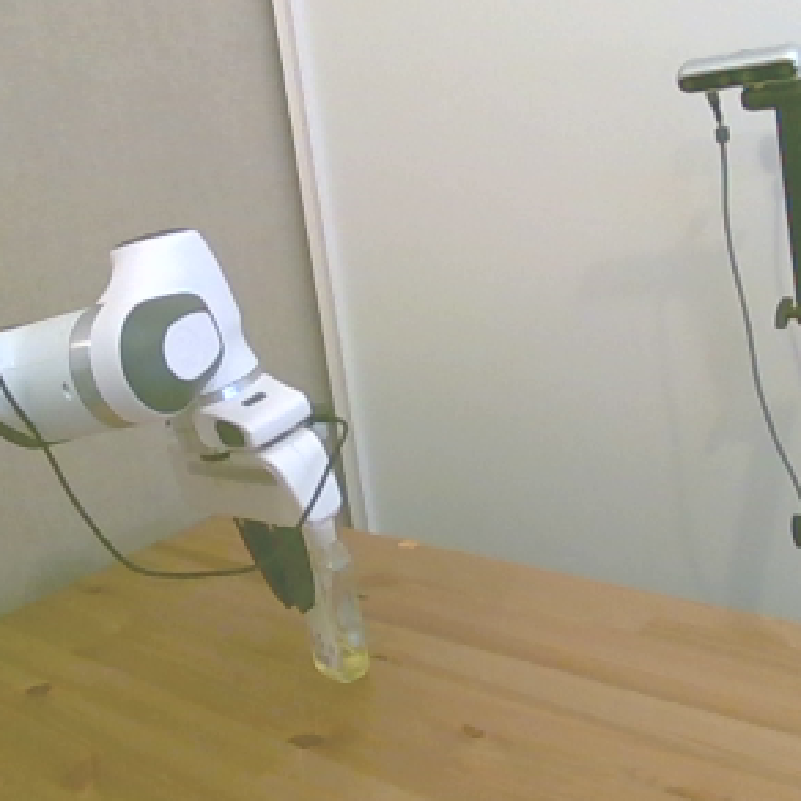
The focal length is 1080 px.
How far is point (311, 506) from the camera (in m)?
0.850
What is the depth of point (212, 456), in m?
0.898
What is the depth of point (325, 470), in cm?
86.1
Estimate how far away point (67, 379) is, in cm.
78.2
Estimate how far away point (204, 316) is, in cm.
81.6
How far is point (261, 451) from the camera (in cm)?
84.6
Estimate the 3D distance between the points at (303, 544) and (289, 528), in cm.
2.6
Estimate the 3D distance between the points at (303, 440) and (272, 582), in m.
0.175
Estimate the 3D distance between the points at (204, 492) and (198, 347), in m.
0.205
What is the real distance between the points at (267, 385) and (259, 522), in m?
0.138
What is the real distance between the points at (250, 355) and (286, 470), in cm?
10.9
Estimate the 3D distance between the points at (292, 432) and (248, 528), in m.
0.134
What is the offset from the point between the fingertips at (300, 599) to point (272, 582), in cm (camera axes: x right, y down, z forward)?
-2.4, -1.5, -0.1
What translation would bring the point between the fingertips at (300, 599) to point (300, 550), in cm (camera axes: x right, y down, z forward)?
0.3, -5.0, -3.9
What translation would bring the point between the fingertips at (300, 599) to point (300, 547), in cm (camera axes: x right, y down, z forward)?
0.4, -5.2, -3.9
